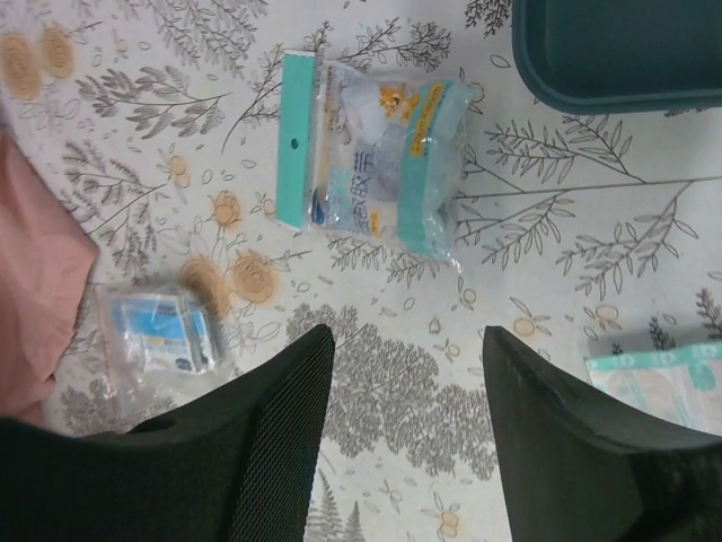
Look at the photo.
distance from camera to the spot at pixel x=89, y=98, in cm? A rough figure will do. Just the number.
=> 30
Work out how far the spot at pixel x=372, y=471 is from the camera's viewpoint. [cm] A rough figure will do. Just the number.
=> 27
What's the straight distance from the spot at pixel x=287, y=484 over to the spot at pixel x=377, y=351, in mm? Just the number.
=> 145
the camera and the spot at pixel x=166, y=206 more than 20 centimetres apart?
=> Yes.
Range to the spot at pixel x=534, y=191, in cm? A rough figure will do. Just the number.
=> 18
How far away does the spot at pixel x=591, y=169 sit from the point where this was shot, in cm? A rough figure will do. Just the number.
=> 17
